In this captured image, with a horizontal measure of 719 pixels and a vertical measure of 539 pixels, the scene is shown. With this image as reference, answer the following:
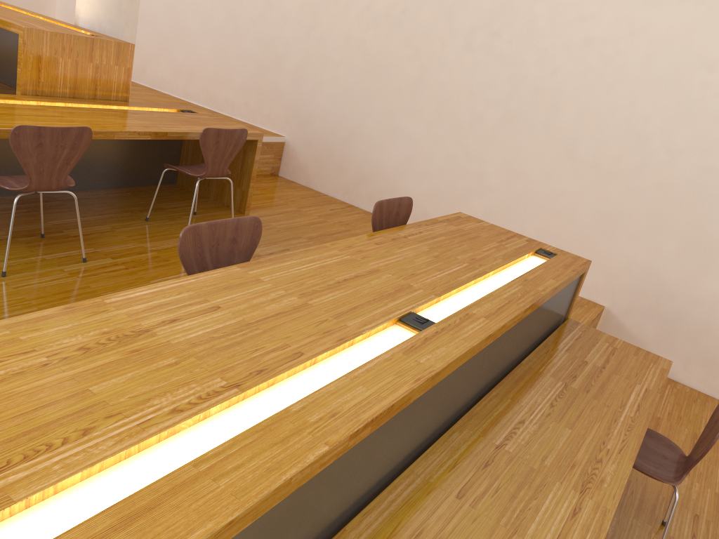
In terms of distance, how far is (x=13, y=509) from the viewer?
3.05 feet

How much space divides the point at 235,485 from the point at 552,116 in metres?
4.08

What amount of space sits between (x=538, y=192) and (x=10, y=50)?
166 inches

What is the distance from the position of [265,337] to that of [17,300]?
162cm

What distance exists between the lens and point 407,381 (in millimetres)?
1556

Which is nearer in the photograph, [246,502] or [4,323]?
[246,502]

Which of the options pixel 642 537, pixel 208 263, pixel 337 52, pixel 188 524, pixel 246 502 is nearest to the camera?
pixel 188 524

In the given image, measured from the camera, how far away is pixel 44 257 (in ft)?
10.2

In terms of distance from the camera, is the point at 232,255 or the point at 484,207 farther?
the point at 484,207

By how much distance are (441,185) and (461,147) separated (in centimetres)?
35

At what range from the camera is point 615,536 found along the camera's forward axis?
8.65ft

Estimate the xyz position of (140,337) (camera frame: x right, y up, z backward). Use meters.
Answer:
(-0.51, -0.16, -1.45)

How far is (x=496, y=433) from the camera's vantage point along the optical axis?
79.7 inches

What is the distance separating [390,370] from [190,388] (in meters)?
0.52

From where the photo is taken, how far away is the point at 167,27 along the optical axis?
252 inches

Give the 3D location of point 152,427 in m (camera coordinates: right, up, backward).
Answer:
(-0.39, -0.29, -1.16)

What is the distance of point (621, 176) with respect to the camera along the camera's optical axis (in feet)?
14.2

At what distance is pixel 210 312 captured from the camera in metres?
1.65

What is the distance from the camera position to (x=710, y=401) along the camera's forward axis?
4181mm

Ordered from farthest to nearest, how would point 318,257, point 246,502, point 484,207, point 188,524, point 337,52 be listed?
1. point 337,52
2. point 484,207
3. point 318,257
4. point 246,502
5. point 188,524

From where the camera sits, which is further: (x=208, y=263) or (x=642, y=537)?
(x=642, y=537)

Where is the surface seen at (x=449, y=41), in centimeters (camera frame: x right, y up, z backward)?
(70, 177, -483)

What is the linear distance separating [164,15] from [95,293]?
4.50 meters
